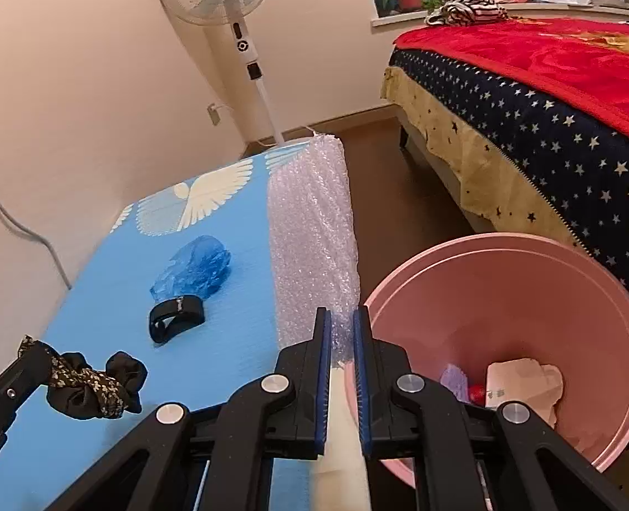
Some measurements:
How far from the camera would you say the pink bin near [619, 316] is?

19.8 cm.

Between the surface at [121, 274] and the surface at [202, 35], how much farther out is the latter?

78.5 cm.

What depth would a depth sensor at the camera report for the dark floral scrunchie near [89, 380]?

17.4 cm.

camera to the surface at [582, 18] distance pls

106.7 cm.

Range to the surface at [342, 181]?

12.9 cm.

Which has the lower depth value, the surface at [402, 0] or the surface at [56, 337]?

The surface at [56, 337].

From the viewpoint of this shot, is the surface at [193, 304] under 20 cm away? Write 1 for yes and 0 for no.

0

